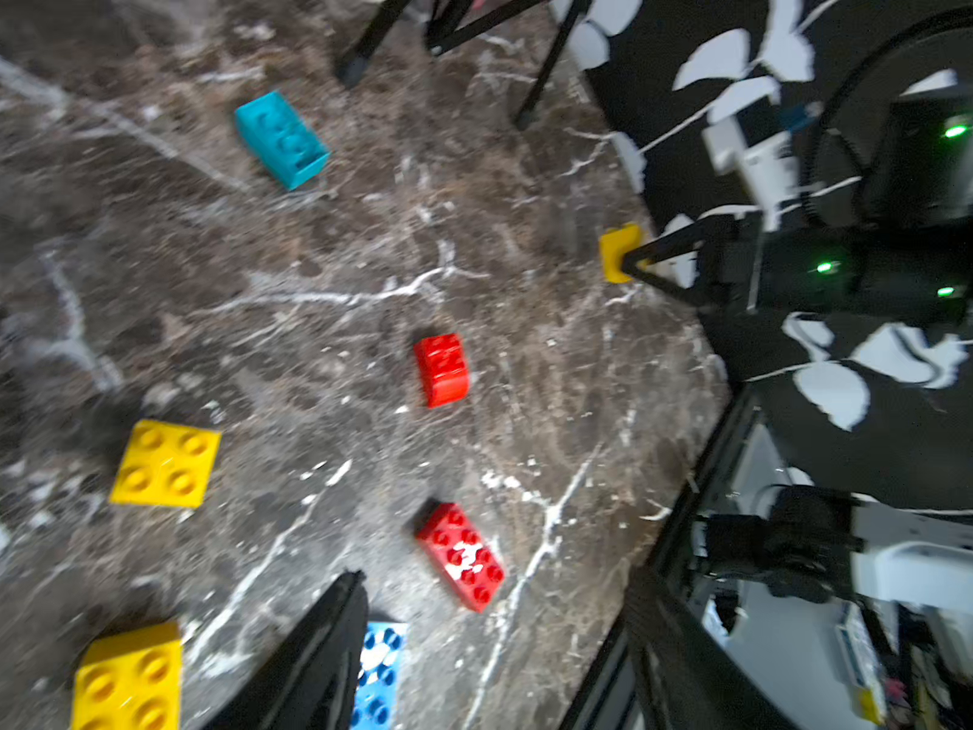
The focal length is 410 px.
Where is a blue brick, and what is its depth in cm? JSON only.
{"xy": [287, 148], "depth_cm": 26.9}
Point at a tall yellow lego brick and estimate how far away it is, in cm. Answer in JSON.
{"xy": [169, 454], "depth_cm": 18.2}
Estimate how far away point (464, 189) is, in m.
0.39
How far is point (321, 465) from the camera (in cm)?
25.5
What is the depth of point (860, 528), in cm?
35.1
